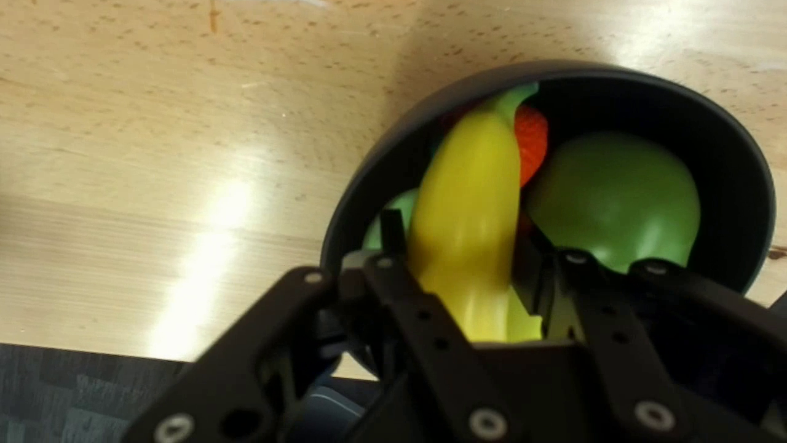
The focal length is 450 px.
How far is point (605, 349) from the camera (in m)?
0.083
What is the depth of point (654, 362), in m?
0.078
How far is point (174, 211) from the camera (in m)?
0.233
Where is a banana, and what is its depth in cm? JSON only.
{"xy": [470, 202], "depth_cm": 14.7}
